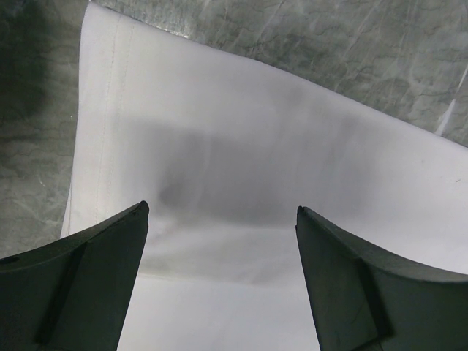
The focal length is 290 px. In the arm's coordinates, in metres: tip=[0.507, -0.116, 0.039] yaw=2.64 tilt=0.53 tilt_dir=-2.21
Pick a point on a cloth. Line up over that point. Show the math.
Cloth: at (228, 142)
Going straight down, the gripper lands at: (220, 193)
Offset right in the image ~ 0.005 m
Offset up in the image ~ 0.032 m
Image right, in the arm's axes = (cos(yaw), sin(yaw)) = (cos(2.64), sin(2.64)) = (-0.877, 0.481)
Image up, in the arm's axes = (-sin(yaw), cos(yaw)) = (-0.481, -0.877)
Move = offset right * image right + offset up * image up = 0.005 * (-0.877, 0.481) + 0.032 * (-0.481, -0.877) = (-0.020, -0.026) m
Goal = tip + move = (0.507, -0.116) + (-0.020, -0.026) = (0.487, -0.142) m
Length of the move = sqrt((-0.020)**2 + (-0.026)**2) = 0.033 m
Lined up already (within 0.02 m)? 0.033 >= 0.02, so no
